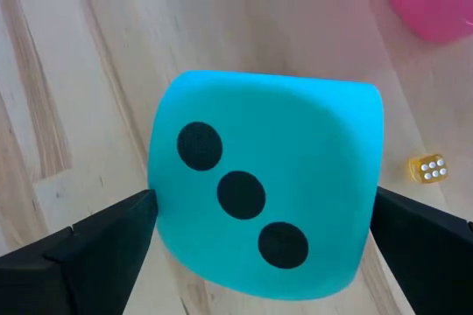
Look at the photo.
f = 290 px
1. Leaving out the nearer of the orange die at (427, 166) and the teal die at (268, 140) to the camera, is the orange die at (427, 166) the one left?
yes
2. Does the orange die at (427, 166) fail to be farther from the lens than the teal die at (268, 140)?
no
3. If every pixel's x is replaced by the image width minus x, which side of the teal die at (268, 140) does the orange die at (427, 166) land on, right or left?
left
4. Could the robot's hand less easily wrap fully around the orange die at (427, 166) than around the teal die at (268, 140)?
no
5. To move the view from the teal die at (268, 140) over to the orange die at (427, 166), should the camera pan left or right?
right
